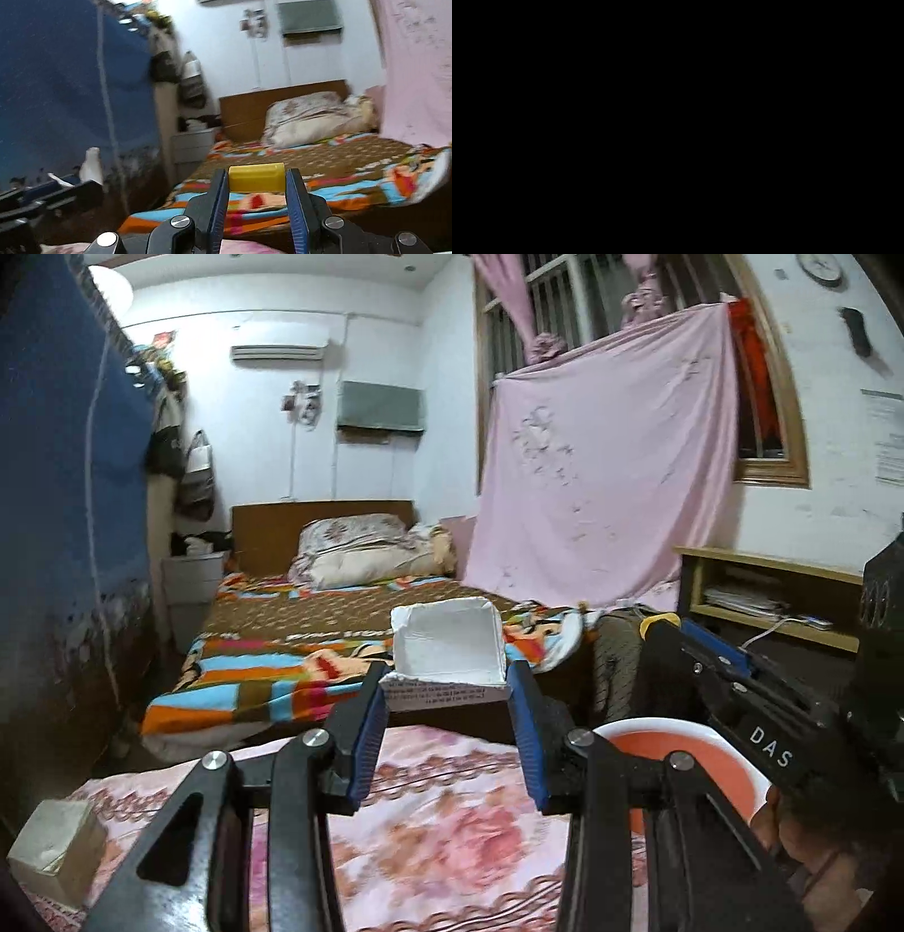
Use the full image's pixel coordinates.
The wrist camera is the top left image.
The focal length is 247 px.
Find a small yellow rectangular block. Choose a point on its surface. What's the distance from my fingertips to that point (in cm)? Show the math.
Where the fingertips would meet: at (254, 180), depth ≈ 12.9 cm
Small yellow rectangular block: at (257, 176), depth ≈ 12.4 cm
Ahead = object depth - fingertip depth = 12.4 - 12.9 = -0.5 cm
Right of the fingertips ≈ 0.1 cm
Down from the fingertips ≈ -0.3 cm
Total distance = √(ahead² + right² + down²) = √((-0.5)² + 0.1² + (-0.3)²) = 0.6 cm
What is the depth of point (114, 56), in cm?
136.5
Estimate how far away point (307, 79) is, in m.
2.667
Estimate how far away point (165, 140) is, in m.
2.097
